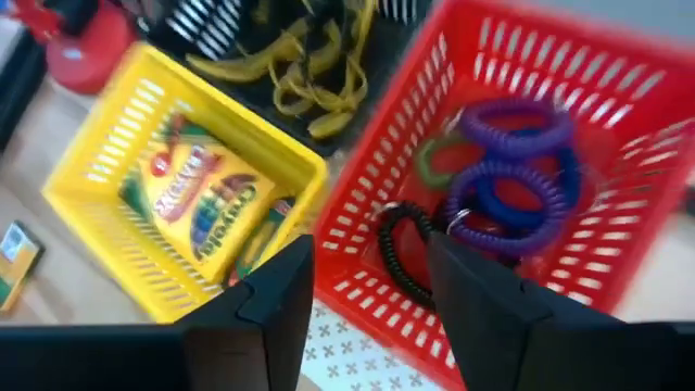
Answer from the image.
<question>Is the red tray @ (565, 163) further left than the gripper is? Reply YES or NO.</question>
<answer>NO.</answer>
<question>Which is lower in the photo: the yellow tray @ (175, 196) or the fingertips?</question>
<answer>The fingertips are lower in the photo.</answer>
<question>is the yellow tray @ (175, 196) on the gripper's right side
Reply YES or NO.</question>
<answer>NO.</answer>
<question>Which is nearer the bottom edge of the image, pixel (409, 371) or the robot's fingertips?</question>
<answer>Pixel (409, 371) is closer to the bottom edge than the robot's fingertips.</answer>
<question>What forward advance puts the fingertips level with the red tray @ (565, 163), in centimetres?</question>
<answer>It's 6.9 cm.</answer>
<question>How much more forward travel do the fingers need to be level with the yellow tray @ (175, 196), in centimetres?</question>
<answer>11.1 cm in the pointing direction.</answer>
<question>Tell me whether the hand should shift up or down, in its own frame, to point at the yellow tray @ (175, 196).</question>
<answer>It's down.</answer>
